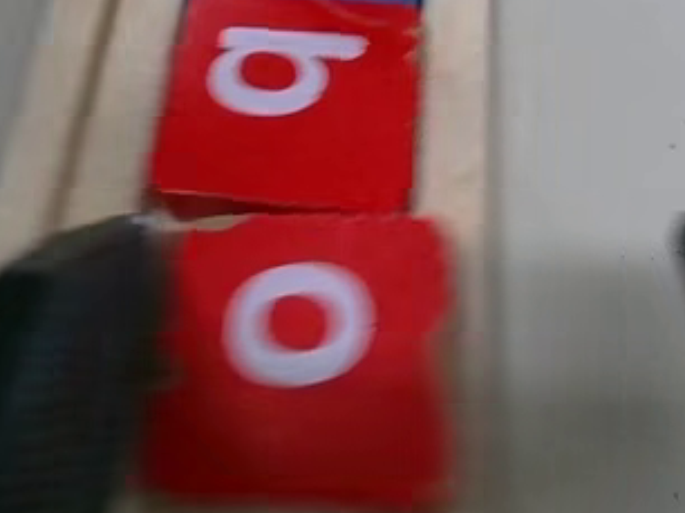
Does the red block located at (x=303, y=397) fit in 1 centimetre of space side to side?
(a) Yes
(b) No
b
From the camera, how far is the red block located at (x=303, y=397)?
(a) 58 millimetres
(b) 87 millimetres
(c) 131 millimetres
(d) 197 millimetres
b
